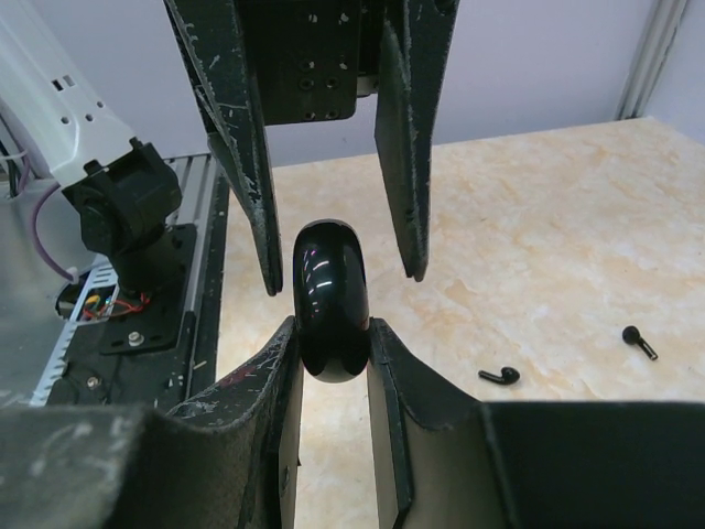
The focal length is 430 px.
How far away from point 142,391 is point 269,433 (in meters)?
0.346

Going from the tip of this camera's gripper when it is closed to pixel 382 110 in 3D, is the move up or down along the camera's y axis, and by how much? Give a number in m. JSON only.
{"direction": "up", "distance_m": 0.075}

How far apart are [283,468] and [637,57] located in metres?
0.886

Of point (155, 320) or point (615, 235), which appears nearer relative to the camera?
point (155, 320)

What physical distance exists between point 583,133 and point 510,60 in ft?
0.546

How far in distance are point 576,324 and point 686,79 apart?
21.32 inches

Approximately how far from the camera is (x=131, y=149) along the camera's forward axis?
37.9 centimetres

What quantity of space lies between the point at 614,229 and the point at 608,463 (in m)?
0.552

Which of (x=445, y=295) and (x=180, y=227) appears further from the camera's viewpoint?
(x=180, y=227)

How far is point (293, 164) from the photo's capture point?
73.8 cm

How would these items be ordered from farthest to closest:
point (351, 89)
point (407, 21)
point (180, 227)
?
point (180, 227), point (351, 89), point (407, 21)

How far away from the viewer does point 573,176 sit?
59.2 cm

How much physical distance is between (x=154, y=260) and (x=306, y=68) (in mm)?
345

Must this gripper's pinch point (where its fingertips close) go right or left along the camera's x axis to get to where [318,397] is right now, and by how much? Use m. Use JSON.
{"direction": "left", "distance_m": 0.024}

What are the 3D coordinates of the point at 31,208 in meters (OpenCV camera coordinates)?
(-0.463, -0.085, 0.615)

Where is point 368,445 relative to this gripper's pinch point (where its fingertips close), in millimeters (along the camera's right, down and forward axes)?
(16, 114, 175)

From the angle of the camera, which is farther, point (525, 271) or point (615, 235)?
point (615, 235)

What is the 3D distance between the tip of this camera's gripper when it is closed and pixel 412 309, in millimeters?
284

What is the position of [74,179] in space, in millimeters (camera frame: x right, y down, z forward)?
(-227, -73, 349)

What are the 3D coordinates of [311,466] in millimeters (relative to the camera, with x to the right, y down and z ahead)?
(-30, 146, 315)

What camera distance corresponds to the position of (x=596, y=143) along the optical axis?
2.163 ft

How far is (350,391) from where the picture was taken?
360 millimetres

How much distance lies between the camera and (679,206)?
524 mm

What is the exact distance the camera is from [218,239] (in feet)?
1.781

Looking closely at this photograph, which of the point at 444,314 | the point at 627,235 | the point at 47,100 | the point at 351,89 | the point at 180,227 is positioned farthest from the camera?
the point at 180,227

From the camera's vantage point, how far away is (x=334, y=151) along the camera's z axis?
28.90 inches

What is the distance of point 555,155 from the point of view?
63.8 centimetres
